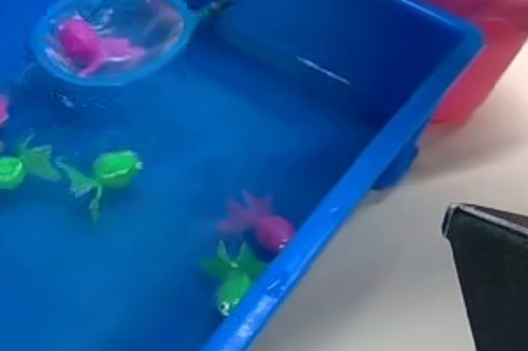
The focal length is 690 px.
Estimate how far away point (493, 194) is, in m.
0.384
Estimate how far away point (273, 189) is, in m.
0.339
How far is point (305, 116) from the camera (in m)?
0.380
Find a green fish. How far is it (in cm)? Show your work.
Pixel: (114, 170)
Edge pixels: (74, 194), (118, 150)
Size in pixels = sqrt((118 - 74)^2 + (194 - 150)^2) = 62 px
Actual size ≈ 2.9 cm
Distance = focal length * actual size / size in pixels = 690 * 2.9 / 62 = 32.3 cm
